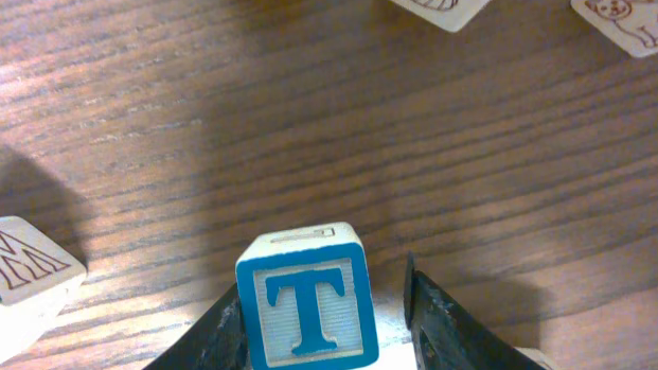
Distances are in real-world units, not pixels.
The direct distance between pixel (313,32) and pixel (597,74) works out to 3.6 inches.
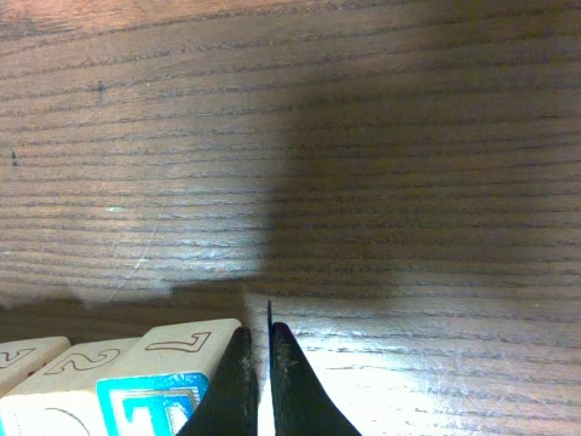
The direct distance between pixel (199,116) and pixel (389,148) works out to 2.0 inches.
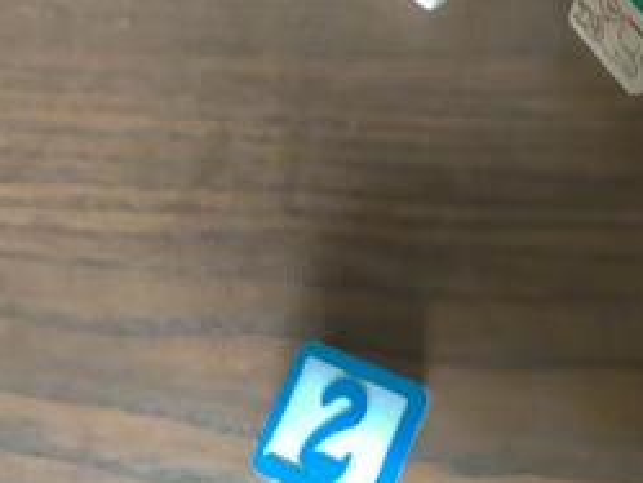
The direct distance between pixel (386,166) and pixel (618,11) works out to 2.8 inches.
